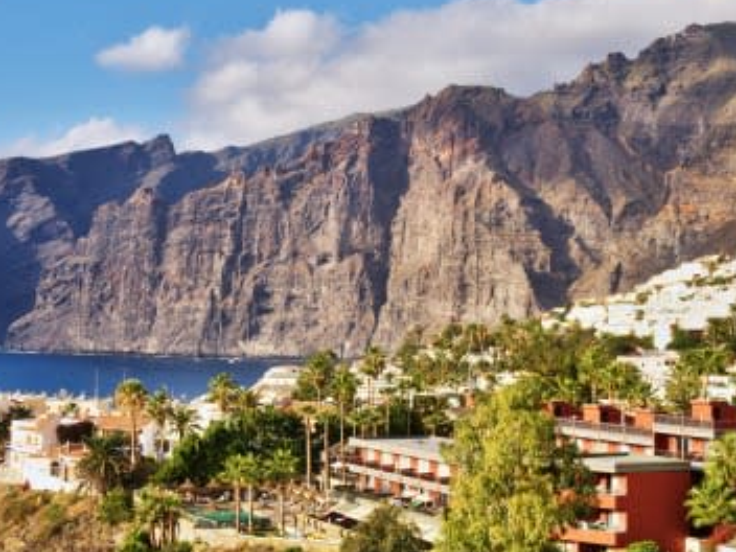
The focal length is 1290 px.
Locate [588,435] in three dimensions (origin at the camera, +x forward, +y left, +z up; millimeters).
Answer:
(71382, -11988, -8690)

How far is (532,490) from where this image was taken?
44.1 metres

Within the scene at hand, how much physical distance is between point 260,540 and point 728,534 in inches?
1056

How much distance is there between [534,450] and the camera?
4401 centimetres

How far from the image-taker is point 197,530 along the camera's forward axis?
3087 inches

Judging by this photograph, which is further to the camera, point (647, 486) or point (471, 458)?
point (647, 486)

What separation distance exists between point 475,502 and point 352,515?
36.3 meters

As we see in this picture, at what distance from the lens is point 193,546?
252ft

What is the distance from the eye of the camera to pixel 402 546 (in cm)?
5608

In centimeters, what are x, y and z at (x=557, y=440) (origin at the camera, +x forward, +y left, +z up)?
(4936, -712, -617)

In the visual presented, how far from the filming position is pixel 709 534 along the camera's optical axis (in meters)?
61.9

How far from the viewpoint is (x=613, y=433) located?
7023 cm

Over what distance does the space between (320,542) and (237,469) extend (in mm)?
10455

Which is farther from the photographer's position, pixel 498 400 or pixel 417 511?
pixel 417 511

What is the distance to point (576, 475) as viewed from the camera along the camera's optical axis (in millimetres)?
46628

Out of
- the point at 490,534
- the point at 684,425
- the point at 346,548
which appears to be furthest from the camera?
the point at 684,425

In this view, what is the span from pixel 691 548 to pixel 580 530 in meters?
5.04

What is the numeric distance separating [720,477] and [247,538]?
2776 cm

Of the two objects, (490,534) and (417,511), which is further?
(417,511)

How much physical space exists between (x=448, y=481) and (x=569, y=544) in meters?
19.0

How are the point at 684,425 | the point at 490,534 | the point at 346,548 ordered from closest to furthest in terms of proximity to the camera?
the point at 490,534
the point at 346,548
the point at 684,425

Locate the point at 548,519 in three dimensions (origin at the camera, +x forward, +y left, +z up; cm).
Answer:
(4293, -590, -795)

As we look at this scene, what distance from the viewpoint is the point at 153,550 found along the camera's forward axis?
7866cm
